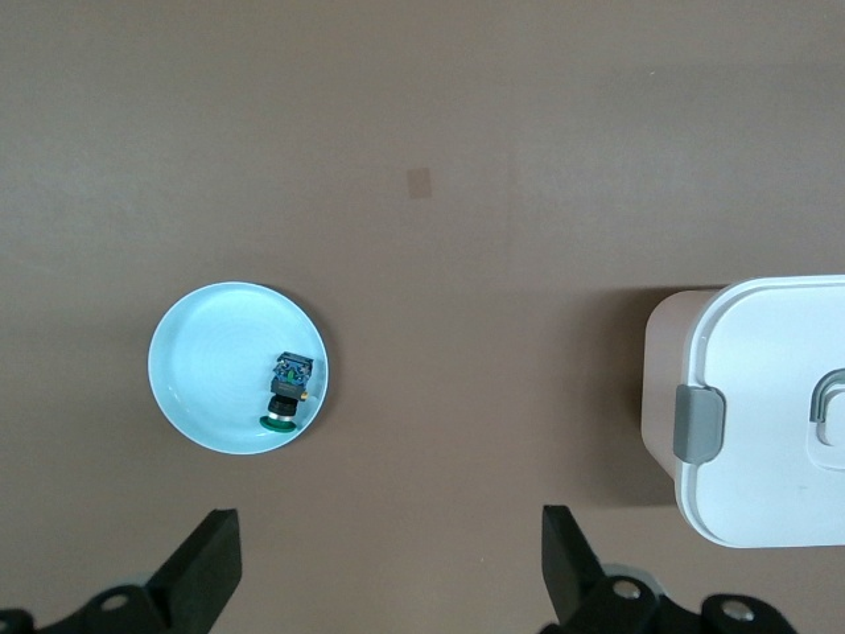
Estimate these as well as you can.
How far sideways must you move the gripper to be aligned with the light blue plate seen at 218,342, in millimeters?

211 left

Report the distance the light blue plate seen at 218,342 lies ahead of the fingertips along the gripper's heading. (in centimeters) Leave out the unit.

37.8

